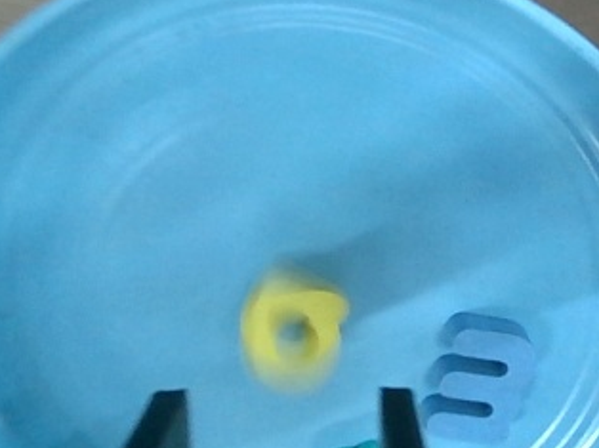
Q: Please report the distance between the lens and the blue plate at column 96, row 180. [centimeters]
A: Close to 18.2 cm.
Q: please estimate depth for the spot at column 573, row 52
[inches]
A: Around 5.7 in.
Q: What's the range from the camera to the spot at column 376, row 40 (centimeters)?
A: 16.1 cm from the camera.
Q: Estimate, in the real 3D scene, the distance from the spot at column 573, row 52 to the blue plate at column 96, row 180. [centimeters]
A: It's about 11.4 cm.
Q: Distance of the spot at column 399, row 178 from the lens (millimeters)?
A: 179 mm or so.
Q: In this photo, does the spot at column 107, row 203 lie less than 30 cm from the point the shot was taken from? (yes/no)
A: Yes
